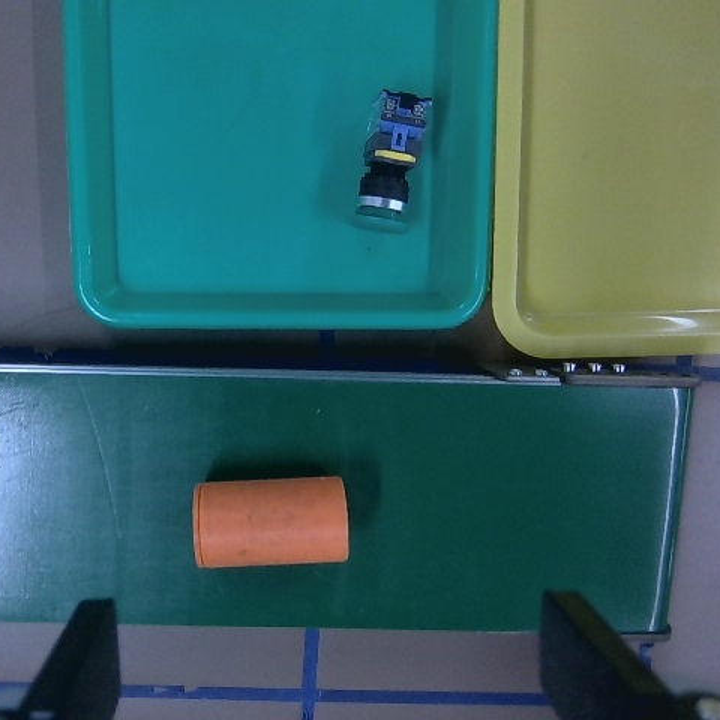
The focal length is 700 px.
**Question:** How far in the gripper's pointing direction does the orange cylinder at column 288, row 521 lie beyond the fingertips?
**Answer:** 206mm

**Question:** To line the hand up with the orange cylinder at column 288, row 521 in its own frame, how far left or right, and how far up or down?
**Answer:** left by 4mm / down by 51mm

